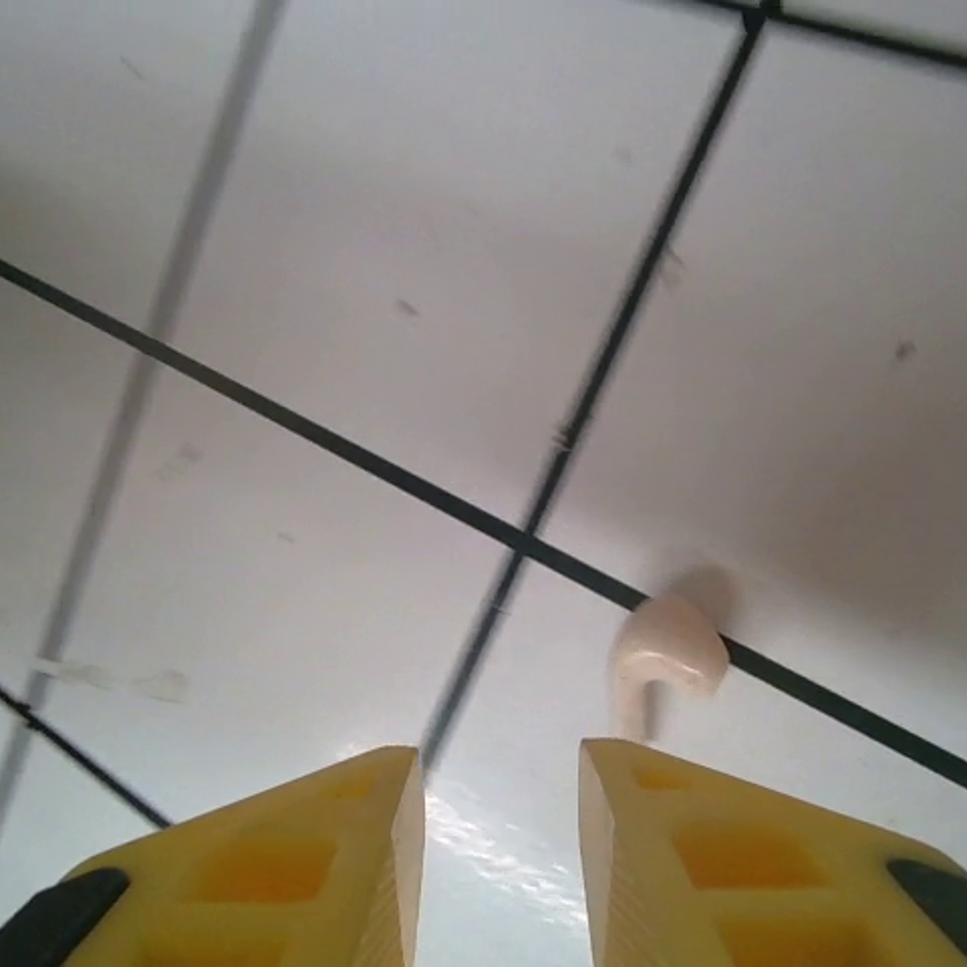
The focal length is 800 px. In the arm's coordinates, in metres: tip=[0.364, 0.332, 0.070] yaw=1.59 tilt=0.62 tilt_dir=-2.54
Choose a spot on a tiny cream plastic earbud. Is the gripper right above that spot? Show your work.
Tiny cream plastic earbud: at (667, 643)
Where the gripper would land: (608, 691)
Gap right in the image ≈ 0.011 m
Gap up in the image ≈ 0.009 m
Image right, in the arm's axes = (cos(yaw), sin(yaw)) = (cos(1.59), sin(1.59)) = (-0.019, 1.000)
Image up, in the arm's axes = (-sin(yaw), cos(yaw)) = (-1.000, -0.019)
Move = gap right × image right + gap up × image up = 0.011 × (-0.019, 1.000) + 0.009 × (-1.000, -0.019) = (-0.009, 0.011) m
Target = tip + move = (0.364, 0.332) + (-0.009, 0.011) = (0.355, 0.343) m
Length of the move = √((-0.009)² + 0.011²) = 0.014 m
Lined up (within 0.02 m)? 0.014 < 0.02, so yes
